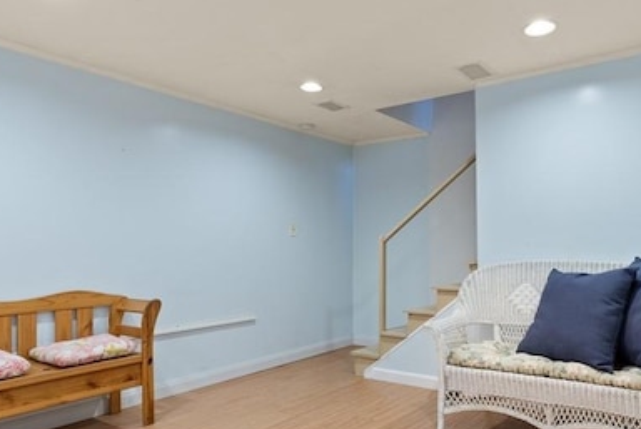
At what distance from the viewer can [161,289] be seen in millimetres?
3693

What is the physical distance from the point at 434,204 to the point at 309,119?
1425 mm

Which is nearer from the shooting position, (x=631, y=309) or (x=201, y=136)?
(x=631, y=309)

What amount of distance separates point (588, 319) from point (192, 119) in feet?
10.3

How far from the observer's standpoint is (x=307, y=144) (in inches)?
197

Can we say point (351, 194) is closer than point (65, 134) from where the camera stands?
No

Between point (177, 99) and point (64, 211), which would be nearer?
point (64, 211)

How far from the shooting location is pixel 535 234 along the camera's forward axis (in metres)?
3.11

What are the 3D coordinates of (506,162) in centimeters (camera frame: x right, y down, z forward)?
(129, -35, 328)

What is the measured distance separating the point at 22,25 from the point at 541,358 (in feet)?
10.6

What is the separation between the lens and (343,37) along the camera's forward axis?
283cm

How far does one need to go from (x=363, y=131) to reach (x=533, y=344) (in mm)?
3003

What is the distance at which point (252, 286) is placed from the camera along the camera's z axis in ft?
14.3

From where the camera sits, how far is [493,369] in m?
2.47

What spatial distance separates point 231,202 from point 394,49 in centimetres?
195

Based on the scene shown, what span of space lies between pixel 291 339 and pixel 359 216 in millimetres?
1573

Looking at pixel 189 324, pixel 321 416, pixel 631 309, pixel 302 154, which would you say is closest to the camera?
pixel 631 309

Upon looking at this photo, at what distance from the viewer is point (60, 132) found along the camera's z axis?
10.7 feet

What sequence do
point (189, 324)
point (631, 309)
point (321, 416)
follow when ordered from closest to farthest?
1. point (631, 309)
2. point (321, 416)
3. point (189, 324)

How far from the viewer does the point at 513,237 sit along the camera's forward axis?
320 centimetres

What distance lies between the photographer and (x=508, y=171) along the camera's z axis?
3.27 meters

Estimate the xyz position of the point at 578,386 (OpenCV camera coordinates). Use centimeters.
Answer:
(124, 83, 218)

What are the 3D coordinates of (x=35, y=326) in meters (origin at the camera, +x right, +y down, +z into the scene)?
(-1.63, 0.66, 3.02)
